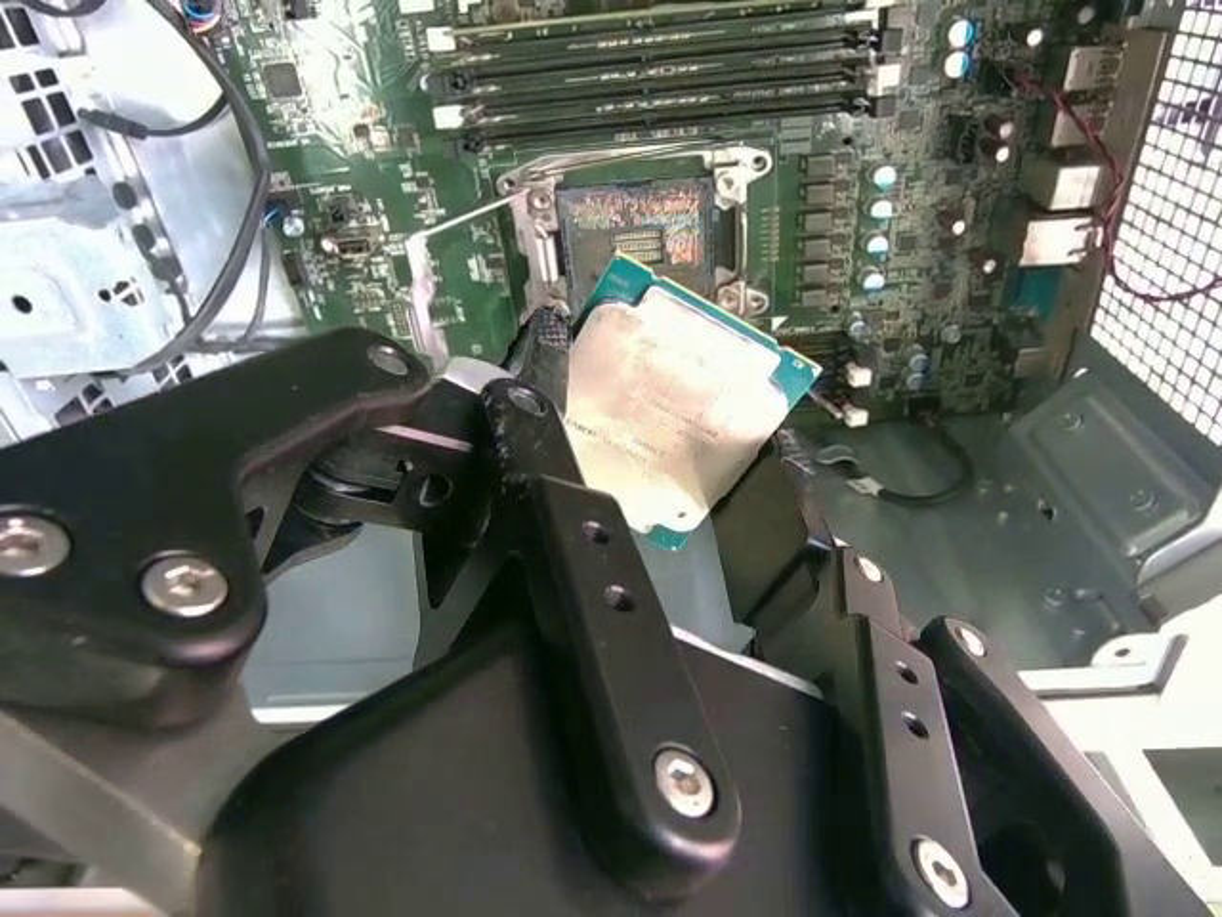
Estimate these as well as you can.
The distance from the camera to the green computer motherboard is 283 millimeters.
